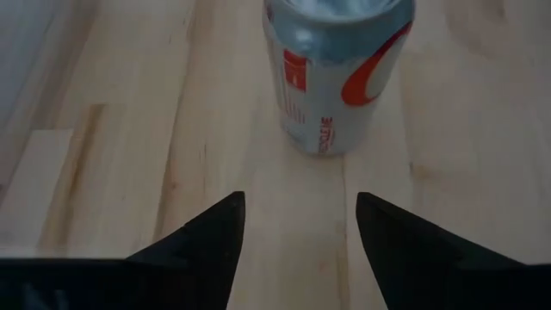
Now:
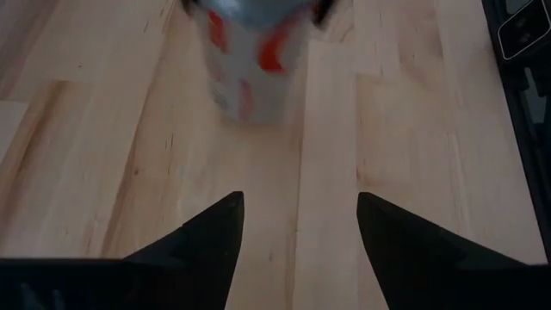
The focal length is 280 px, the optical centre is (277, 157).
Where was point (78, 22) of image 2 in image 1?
[109, 45]
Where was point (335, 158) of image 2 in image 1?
[382, 151]
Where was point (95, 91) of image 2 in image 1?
[129, 110]
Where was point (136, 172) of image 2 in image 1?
[174, 187]
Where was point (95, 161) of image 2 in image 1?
[134, 179]
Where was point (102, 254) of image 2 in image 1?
hidden
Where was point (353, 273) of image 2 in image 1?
hidden
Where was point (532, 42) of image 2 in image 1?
out of view
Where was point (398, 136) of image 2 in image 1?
[455, 117]
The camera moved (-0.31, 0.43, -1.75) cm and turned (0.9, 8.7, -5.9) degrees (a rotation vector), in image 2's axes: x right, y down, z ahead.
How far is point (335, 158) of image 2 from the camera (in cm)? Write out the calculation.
In image 1: (382, 151)
Lens distortion: small
With the camera's turn undone = (382, 151) rotated by (-0.9, -8.7, 5.9) degrees = (336, 164)
Disparity in y = 164 - 158 = 6 px, too small to triangulate
Depth by eye ≈ 23.2 cm
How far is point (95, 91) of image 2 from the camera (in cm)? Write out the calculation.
In image 1: (129, 110)
Lens distortion: small
With the camera's turn undone = (129, 110) rotated by (-0.9, -8.7, 5.9) degrees = (76, 91)
Disparity in x = 76 - 95 = -19 px
Pixels from centre = 76 - 277 = -201 px
Depth = (focal length * move right - pixels from centre * move ahead) / disparity = (280 * (-0.31) - (-201) * (-1.75)) / (-19) = (-86.8 - 351.75) / (-19) = -438.55 / (-19) = 23.1 cm
